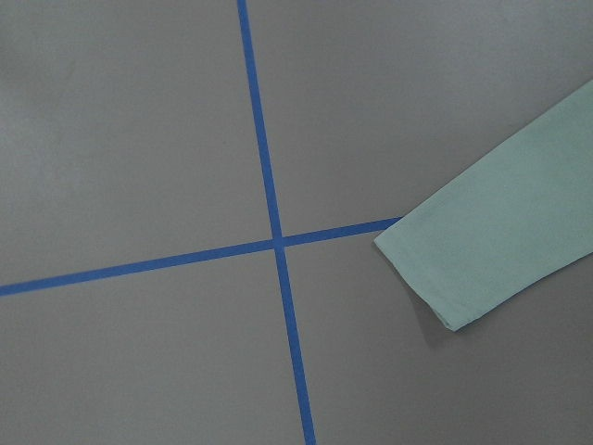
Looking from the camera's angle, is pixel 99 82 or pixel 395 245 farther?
pixel 99 82

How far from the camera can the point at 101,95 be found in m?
0.46

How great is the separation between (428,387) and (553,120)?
299 mm

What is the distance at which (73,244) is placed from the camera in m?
0.44

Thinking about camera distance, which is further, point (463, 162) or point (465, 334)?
point (463, 162)

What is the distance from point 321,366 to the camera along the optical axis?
41.2 cm

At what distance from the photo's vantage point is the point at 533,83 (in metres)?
0.45

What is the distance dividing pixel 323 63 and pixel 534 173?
24.5 cm

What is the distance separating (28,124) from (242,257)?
0.892ft

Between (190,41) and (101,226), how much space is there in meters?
0.22

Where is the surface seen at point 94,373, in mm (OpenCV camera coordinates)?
(-196, 143, 416)

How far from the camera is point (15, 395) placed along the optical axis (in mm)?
414

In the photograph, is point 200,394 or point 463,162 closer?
point 200,394

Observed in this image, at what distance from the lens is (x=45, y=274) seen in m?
0.43

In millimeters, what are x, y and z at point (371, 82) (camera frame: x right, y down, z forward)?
(79, -151, 457)

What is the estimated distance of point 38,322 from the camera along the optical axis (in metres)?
0.42

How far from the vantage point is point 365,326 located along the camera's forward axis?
41.7cm

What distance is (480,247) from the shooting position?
16.78 inches

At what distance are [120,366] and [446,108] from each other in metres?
0.42

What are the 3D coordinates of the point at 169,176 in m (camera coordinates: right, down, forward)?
(-0.132, -0.050, 0.446)

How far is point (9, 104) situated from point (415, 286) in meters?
0.47
